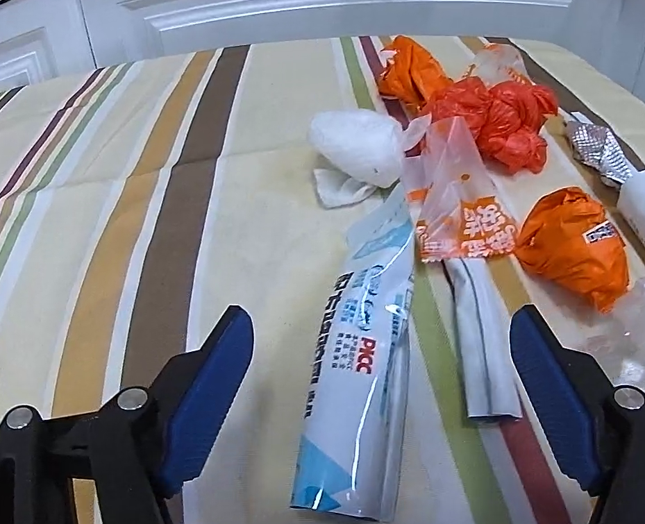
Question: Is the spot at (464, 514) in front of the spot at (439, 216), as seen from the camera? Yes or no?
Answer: Yes.

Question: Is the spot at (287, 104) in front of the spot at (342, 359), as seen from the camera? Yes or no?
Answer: No.

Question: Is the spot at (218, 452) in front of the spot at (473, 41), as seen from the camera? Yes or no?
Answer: Yes.

